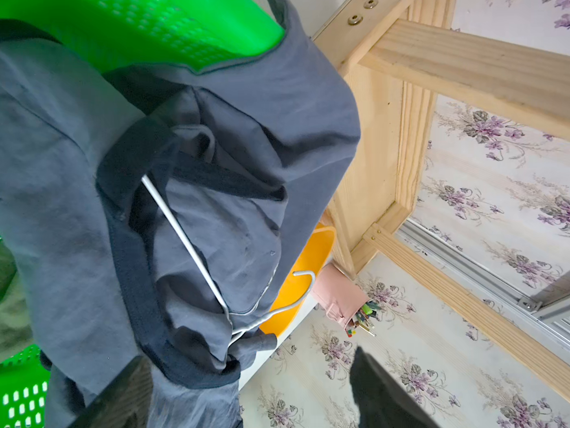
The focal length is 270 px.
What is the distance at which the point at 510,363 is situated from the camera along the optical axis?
0.750 metres

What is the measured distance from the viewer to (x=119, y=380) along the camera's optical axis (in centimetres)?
7.4

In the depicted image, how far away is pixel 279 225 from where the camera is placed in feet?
0.741

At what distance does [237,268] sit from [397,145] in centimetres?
46.9

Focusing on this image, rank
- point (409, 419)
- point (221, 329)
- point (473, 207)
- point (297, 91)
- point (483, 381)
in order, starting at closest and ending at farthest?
1. point (409, 419)
2. point (297, 91)
3. point (221, 329)
4. point (473, 207)
5. point (483, 381)

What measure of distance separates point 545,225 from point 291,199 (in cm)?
60.3

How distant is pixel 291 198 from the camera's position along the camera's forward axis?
0.791 ft

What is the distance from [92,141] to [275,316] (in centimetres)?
46.1

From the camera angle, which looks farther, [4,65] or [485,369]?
[485,369]

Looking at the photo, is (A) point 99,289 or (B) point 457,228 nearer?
(A) point 99,289

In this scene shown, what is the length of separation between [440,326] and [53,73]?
37.25 inches

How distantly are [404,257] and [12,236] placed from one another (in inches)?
28.04

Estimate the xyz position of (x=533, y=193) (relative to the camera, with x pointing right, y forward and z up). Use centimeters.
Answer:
(44.7, 55.8, 3.5)

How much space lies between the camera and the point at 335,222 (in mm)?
430

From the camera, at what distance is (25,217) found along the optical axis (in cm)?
10.0

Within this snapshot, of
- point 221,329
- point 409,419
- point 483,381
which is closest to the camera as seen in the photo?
point 409,419

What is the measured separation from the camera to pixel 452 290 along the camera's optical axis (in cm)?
63.4

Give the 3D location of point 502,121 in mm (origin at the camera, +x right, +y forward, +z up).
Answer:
(353, 497, 142)

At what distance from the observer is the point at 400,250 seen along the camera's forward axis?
69.9 cm

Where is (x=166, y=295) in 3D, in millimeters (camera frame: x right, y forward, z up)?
(-81, 178, -52)

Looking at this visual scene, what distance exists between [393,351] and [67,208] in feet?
2.907

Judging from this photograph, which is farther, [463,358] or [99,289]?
[463,358]

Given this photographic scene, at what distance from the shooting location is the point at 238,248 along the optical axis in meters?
0.198
